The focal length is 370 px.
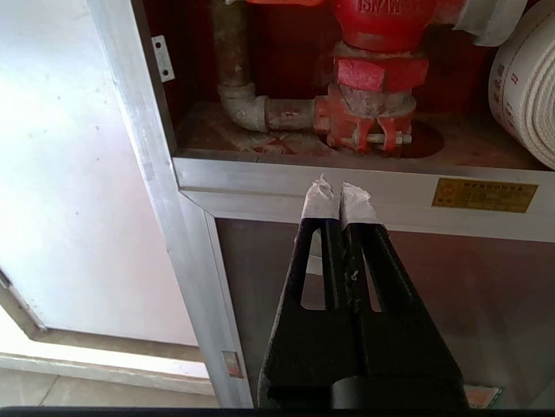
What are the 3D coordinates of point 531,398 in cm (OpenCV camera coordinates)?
(40.9, 30.5, 57.5)

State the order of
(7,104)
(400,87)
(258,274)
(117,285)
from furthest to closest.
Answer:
(117,285), (7,104), (258,274), (400,87)

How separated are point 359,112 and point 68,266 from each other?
2.773 ft

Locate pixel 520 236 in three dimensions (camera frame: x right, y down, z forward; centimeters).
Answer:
(25.2, 2.9, 37.4)

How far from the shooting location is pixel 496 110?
394mm

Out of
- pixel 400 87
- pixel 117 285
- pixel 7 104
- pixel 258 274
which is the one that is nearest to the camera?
pixel 400 87

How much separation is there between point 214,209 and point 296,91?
0.170 meters

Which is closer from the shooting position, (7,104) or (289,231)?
(289,231)

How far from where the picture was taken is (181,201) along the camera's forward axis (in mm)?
432

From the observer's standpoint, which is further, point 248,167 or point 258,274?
point 258,274

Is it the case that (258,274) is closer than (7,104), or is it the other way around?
(258,274)

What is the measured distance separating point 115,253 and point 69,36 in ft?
1.549

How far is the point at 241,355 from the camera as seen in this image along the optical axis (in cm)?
63.6

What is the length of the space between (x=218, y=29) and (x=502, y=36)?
26.3 centimetres

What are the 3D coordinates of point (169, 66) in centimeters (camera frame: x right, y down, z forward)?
(-10.1, -13.3, 36.5)

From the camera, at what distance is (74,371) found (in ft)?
4.049

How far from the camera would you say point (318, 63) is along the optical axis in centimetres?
43.2

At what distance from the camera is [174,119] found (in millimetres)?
402

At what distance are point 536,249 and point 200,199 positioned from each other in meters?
0.367

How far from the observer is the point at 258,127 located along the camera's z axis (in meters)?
0.432

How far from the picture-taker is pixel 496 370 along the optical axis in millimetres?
541

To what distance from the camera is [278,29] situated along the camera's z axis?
41.2 cm

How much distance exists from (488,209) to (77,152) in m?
0.677
